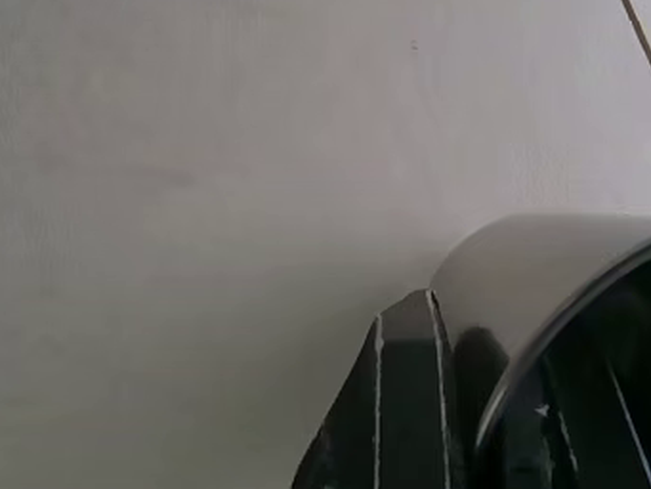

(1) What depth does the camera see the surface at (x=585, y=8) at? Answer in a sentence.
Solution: The estimated depth of the surface at (x=585, y=8) from the camera is 6.9 in.
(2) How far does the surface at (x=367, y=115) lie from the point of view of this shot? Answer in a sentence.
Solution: From where the picture was taken, the surface at (x=367, y=115) is about 5.8 in away.
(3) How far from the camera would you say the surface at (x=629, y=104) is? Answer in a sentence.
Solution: The distance between the lens and the surface at (x=629, y=104) is 7.0 in.
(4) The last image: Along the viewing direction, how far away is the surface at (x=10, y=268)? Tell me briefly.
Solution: The surface at (x=10, y=268) is at a depth of 4.9 in.
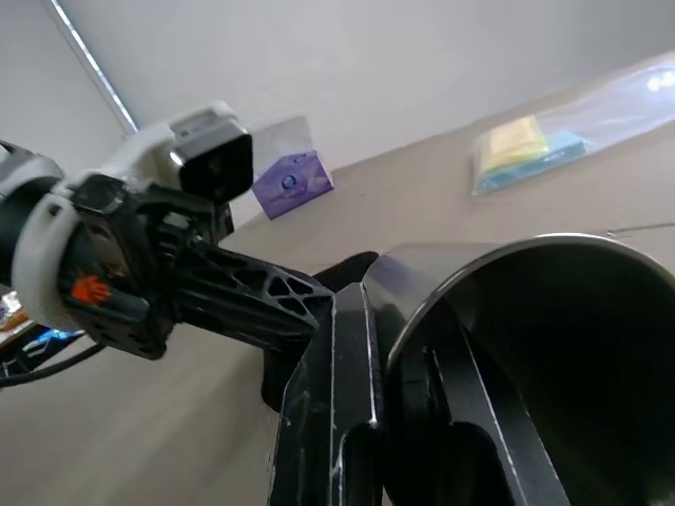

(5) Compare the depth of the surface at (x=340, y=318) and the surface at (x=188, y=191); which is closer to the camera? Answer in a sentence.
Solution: Comparing the surface at (x=340, y=318) with the surface at (x=188, y=191), the nearer to the camera is the surface at (x=340, y=318).
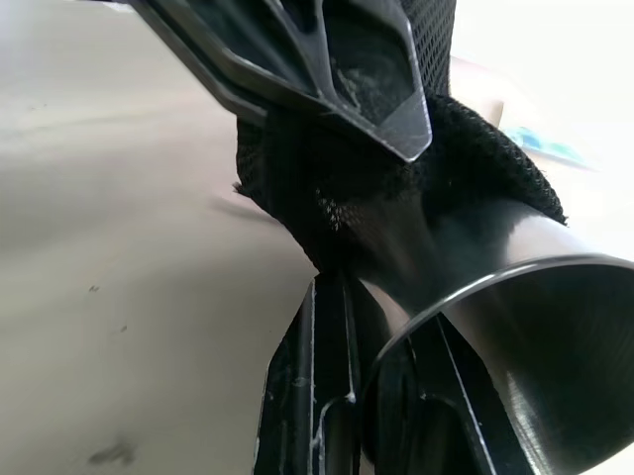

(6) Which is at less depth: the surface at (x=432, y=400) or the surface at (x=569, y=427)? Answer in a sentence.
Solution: Of the surface at (x=432, y=400) and the surface at (x=569, y=427), the camera is closer to the surface at (x=432, y=400).
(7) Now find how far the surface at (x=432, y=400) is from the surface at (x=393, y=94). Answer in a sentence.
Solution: The Euclidean distance from the surface at (x=393, y=94) to the surface at (x=432, y=400) measures 1.8 in.
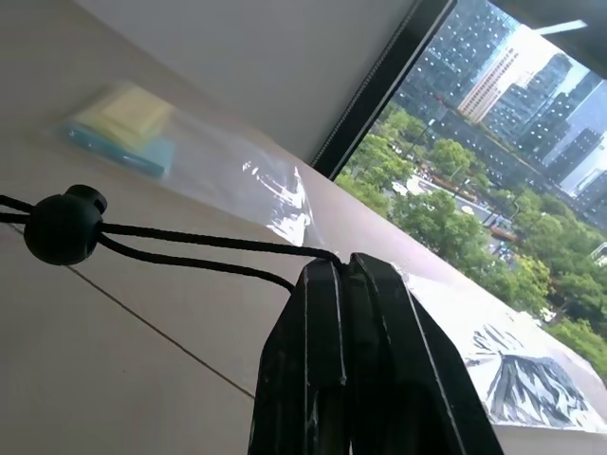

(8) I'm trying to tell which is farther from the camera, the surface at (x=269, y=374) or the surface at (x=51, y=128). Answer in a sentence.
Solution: Between the surface at (x=51, y=128) and the surface at (x=269, y=374), the one that lies farther from the camera is the surface at (x=51, y=128).
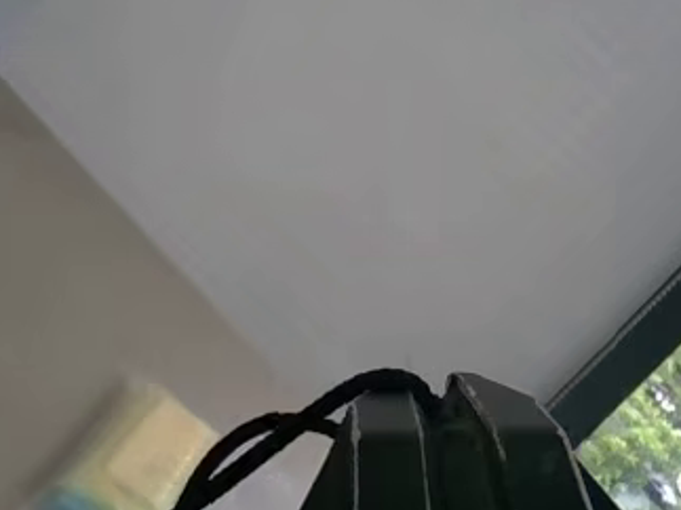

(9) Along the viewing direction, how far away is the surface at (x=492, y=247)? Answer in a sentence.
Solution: The distance from the camera to the surface at (x=492, y=247) is 34.6 in.
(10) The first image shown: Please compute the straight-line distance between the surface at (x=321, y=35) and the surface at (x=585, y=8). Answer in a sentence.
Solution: A straight line from the surface at (x=321, y=35) to the surface at (x=585, y=8) would be 2.8 in long.
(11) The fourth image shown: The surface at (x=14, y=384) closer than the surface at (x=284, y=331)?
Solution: no
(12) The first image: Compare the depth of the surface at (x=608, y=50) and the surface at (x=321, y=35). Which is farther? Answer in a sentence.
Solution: Comparing the surface at (x=321, y=35) and the surface at (x=608, y=50), the more distant object is the surface at (x=608, y=50).
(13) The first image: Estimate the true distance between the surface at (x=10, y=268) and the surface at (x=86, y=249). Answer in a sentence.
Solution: The distance of the surface at (x=10, y=268) from the surface at (x=86, y=249) is about 0.5 in.
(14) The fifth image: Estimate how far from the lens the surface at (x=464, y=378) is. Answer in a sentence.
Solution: From the lens, the surface at (x=464, y=378) is about 3.5 in away.
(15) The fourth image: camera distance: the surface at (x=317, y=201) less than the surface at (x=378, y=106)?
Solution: yes
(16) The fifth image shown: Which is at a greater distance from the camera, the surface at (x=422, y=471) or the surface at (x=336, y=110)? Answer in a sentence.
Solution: Between the surface at (x=422, y=471) and the surface at (x=336, y=110), the object deeper in the scene is the surface at (x=336, y=110).
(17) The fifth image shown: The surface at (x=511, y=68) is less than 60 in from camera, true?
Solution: yes
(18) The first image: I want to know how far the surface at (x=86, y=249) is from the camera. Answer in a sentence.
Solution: In camera coordinates, the surface at (x=86, y=249) has a depth of 5.0 in.
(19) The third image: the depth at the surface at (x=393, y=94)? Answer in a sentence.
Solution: In camera coordinates, the surface at (x=393, y=94) has a depth of 2.4 in.
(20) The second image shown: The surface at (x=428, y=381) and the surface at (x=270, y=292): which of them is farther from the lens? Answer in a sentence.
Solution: Of the two, the surface at (x=428, y=381) and the surface at (x=270, y=292), the farther is the surface at (x=270, y=292).
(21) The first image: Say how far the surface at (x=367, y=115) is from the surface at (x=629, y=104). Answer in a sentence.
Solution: The Euclidean distance from the surface at (x=367, y=115) to the surface at (x=629, y=104) measures 2.9 in.
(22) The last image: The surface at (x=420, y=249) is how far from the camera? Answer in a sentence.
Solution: The camera sees the surface at (x=420, y=249) at a depth of 34.4 in.
